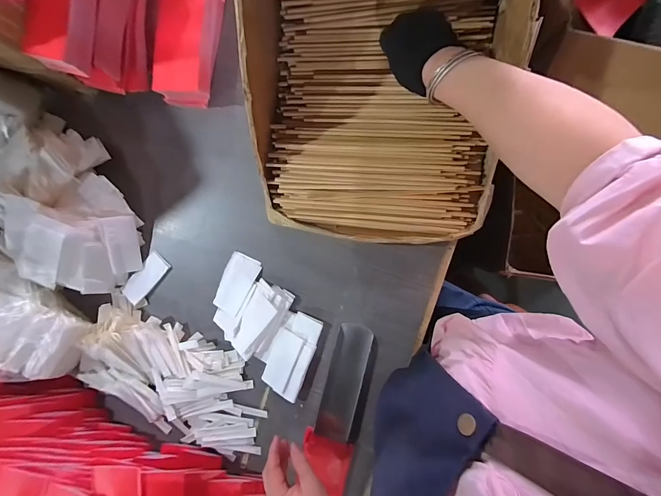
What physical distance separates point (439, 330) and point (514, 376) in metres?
0.157

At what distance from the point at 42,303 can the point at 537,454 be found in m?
0.661

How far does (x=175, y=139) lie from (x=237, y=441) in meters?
0.529

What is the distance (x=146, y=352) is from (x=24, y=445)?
225mm

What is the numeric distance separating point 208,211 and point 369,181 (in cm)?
29.4

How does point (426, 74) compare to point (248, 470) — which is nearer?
point (426, 74)

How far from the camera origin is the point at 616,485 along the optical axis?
16.2 cm

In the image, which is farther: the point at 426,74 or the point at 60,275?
the point at 60,275

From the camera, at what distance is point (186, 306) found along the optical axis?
0.544 m

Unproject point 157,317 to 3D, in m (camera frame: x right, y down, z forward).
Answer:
(-0.301, 0.121, 0.551)

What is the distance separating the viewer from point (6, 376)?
19.17 inches

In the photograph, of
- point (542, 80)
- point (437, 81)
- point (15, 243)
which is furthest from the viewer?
point (15, 243)

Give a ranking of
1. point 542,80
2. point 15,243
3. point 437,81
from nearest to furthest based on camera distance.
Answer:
point 542,80, point 437,81, point 15,243

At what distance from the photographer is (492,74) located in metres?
0.295

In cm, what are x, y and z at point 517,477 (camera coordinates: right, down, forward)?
(12.2, 14.9, 20.5)

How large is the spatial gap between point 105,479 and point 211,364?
21.8 centimetres

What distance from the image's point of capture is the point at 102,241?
51.5 cm

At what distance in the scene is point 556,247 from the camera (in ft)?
0.823

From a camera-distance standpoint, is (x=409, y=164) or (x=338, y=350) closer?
(x=409, y=164)

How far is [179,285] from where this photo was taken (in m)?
0.545

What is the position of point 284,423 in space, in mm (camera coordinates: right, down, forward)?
(-74, 286, 516)

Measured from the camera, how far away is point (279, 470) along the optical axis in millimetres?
423

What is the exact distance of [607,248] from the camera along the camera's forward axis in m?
0.206
